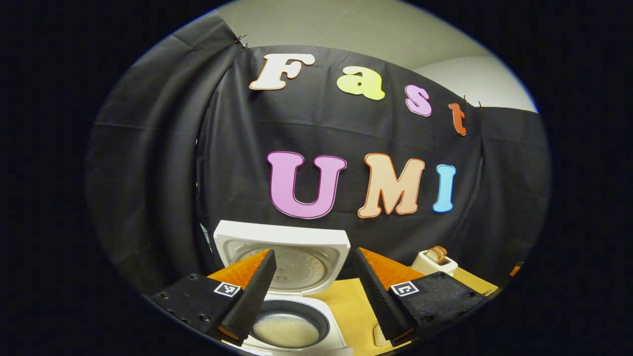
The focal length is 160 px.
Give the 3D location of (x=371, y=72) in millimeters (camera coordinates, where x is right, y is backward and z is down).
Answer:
(266, -553, -587)

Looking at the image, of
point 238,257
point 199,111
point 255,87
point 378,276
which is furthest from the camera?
point 255,87

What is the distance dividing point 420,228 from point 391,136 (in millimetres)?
540

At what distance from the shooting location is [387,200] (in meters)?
0.62

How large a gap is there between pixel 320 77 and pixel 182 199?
0.79 m

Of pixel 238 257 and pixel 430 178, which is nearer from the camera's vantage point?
pixel 238 257

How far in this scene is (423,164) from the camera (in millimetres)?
604

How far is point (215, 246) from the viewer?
0.53 metres

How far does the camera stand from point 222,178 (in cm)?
52.4

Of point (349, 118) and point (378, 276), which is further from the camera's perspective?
point (349, 118)

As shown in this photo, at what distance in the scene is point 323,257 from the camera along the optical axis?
246mm

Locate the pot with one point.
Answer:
[289,324]

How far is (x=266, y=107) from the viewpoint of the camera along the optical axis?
57.6 cm

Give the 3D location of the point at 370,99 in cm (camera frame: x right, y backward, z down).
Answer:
(23.8, -57.6, -40.5)

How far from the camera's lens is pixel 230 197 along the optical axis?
54.0cm

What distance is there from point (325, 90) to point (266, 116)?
281mm

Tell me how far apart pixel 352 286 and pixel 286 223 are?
438mm

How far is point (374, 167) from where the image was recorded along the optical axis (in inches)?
23.57
